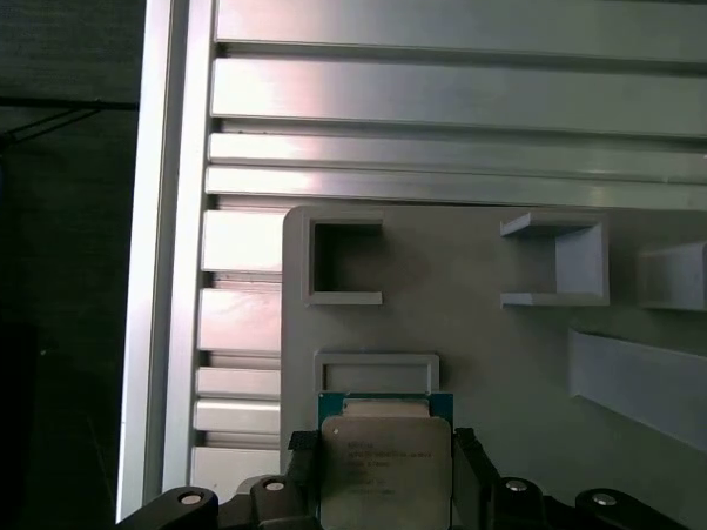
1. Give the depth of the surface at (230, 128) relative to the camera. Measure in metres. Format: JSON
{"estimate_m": 0.244}
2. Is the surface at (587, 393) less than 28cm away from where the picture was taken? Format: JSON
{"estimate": true}
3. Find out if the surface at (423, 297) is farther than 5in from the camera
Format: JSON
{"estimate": true}
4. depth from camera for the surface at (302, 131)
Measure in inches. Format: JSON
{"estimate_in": 9.5}
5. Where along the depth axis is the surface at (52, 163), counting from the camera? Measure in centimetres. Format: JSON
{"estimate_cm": 110.4}
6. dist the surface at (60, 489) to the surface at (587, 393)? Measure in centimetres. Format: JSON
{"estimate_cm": 122.7}
